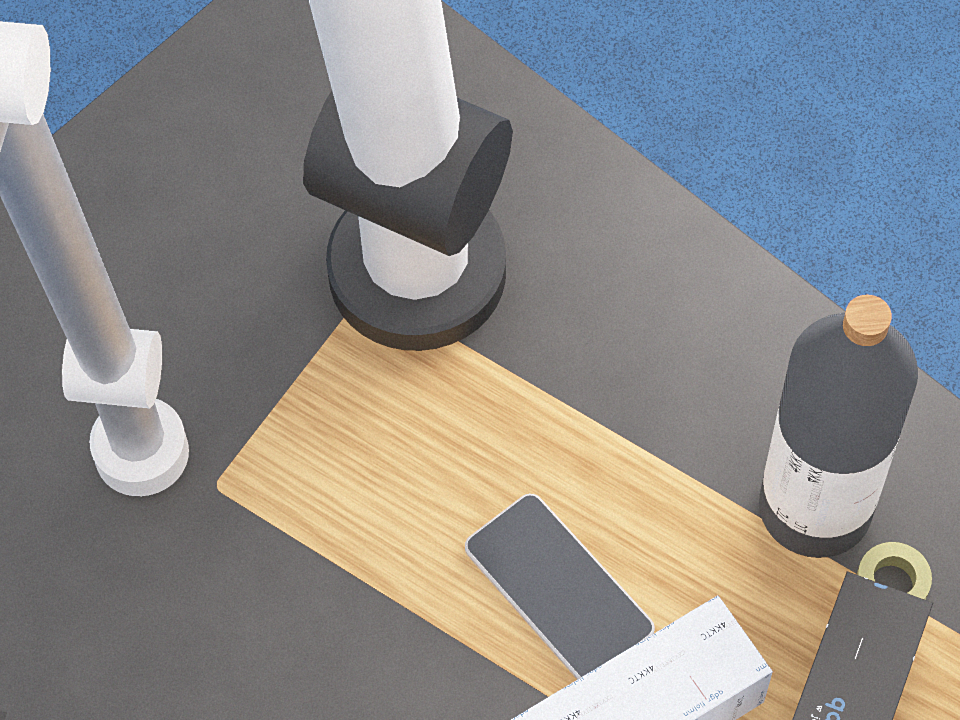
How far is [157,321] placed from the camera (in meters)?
1.923

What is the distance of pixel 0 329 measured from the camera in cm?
192.2

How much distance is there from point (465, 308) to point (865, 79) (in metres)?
1.241

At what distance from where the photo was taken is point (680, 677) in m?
1.706

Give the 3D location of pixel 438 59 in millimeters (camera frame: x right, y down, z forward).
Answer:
(-28, -202, 1601)

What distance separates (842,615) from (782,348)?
271 millimetres

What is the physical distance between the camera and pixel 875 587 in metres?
1.724

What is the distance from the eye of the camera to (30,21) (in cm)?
303.8

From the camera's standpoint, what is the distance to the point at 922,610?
1715 mm

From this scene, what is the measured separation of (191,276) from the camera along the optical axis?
6.370 ft

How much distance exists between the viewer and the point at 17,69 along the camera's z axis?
130.2 centimetres

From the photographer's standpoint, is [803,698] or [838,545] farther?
[838,545]

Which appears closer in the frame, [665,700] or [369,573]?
[665,700]

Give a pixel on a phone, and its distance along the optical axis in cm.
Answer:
(557, 586), 180.4 cm

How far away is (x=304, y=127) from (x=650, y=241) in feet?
1.012

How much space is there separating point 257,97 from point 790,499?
59.3cm

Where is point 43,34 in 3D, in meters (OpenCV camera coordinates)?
(-0.244, -0.182, 1.334)

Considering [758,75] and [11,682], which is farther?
[758,75]
